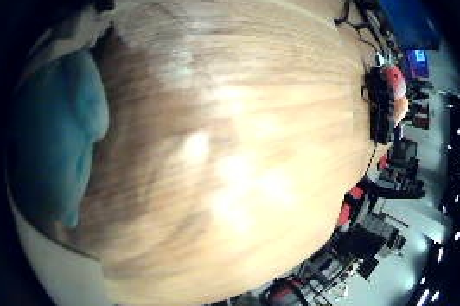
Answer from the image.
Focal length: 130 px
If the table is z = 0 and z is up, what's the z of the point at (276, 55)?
0 mm.
